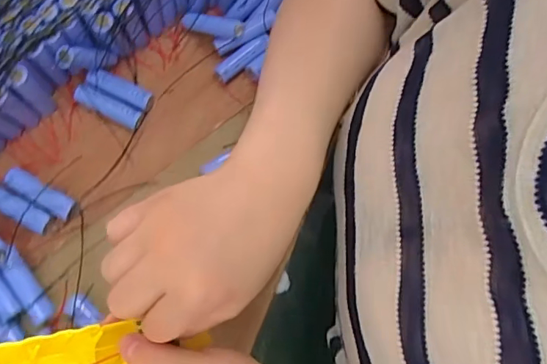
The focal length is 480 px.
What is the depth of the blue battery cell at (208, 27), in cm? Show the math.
Edges: (182, 18), (241, 33)
Physical span ≈ 6.0 cm
Apparent span = √((241 − 182)² + (33 − 18)²) = 61 px
Distance from the camera = focal length × physical span ÷ apparent span = 480 × 6.0 ÷ 61 = 47.2 cm
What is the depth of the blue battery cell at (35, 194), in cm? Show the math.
Edges: (5, 173), (72, 213)
Physical span ≈ 6.7 cm
Apparent span = √((72 − 5)² + (213 − 173)²) = 78 px
Distance from the camera = focal length × physical span ÷ apparent span = 480 × 6.7 ÷ 78 = 41.2 cm
